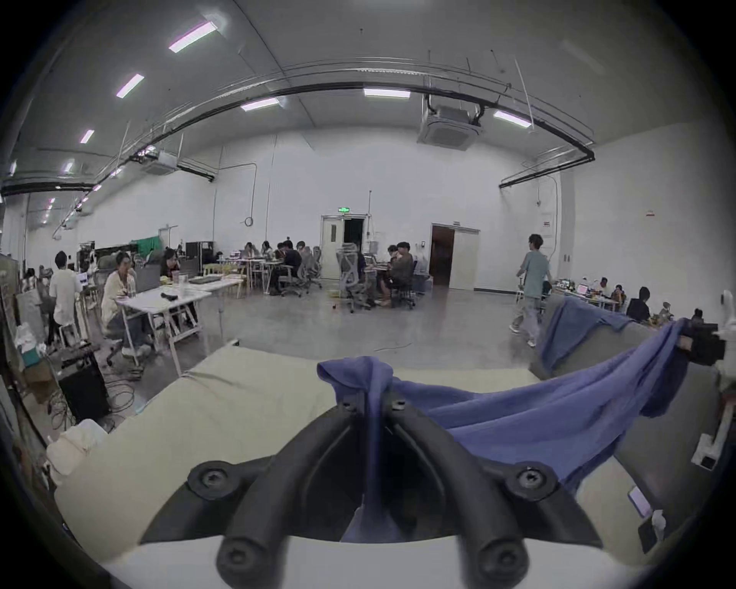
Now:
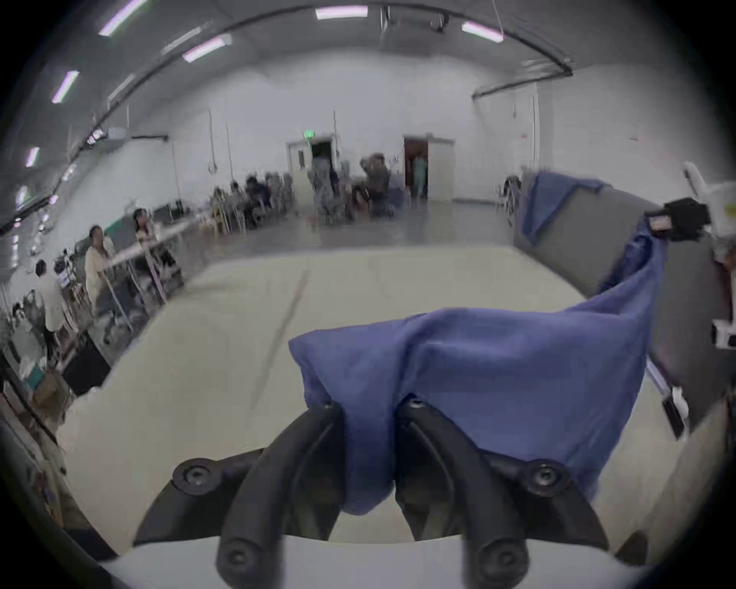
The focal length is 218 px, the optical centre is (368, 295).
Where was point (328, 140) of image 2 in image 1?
[361, 219]
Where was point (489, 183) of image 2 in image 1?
[510, 272]
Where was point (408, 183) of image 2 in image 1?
[432, 270]
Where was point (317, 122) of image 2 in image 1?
[353, 200]
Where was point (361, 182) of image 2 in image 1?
[387, 269]
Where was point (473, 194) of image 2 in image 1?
[493, 284]
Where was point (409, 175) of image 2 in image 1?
[433, 261]
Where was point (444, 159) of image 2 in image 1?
[468, 247]
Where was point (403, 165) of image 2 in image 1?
[429, 252]
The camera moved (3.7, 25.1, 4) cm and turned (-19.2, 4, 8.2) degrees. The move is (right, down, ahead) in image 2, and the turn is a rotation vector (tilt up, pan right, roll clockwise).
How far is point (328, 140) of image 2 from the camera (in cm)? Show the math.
Same point in image 1: (361, 219)
Lens distortion: too large to triangulate
Depth ≈ 531.7 cm
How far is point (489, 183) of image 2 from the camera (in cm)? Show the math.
Same point in image 1: (510, 272)
Lens distortion: too large to triangulate
Depth ≈ 621.1 cm
